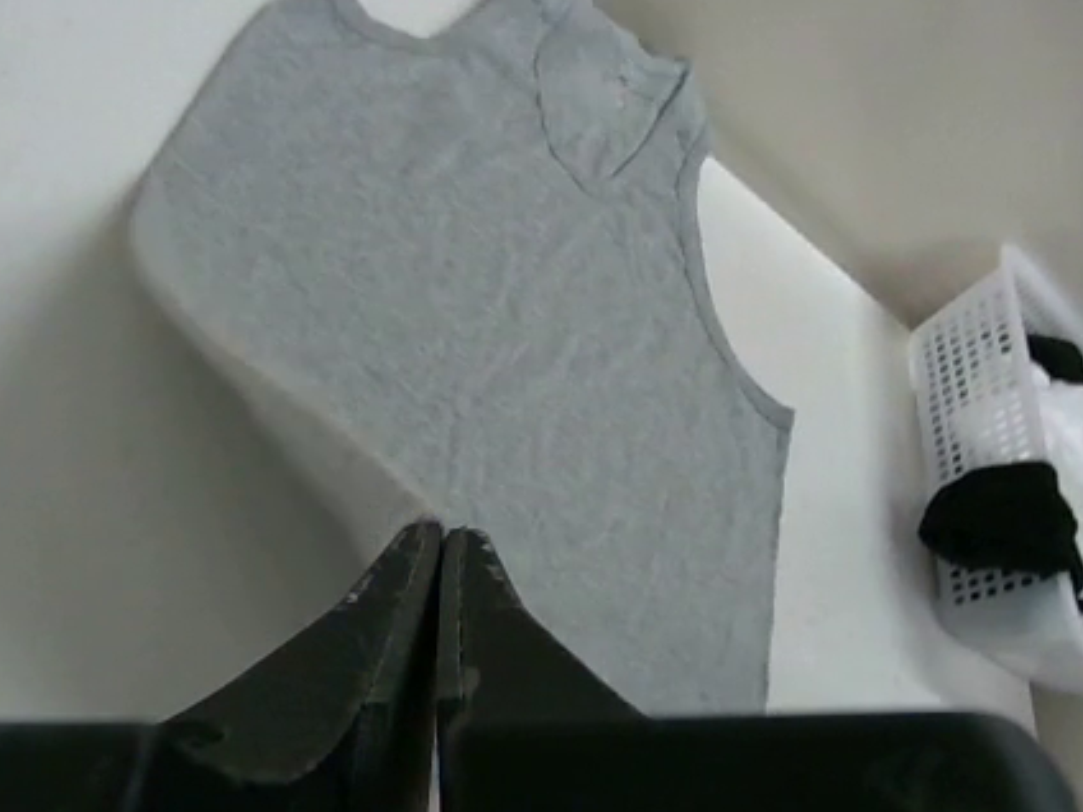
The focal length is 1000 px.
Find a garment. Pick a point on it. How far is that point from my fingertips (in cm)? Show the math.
Where the fingertips would meet: pixel (439, 552), depth ≈ 14.9 cm
Garment: pixel (491, 325), depth ≈ 50.8 cm
Forward = object depth − fingertip depth = 50.8 − 14.9 = 35.9 cm
Right of the fingertips ≈ 1.5 cm
Down from the fingertips ≈ -7.5 cm
Straight-line distance = √(forward² + right² + down²) = √(35.9² + 1.5² + (-7.5)²) = 36.7 cm
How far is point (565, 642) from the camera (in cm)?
47.7
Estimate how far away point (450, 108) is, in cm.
53.9
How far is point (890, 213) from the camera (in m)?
0.797
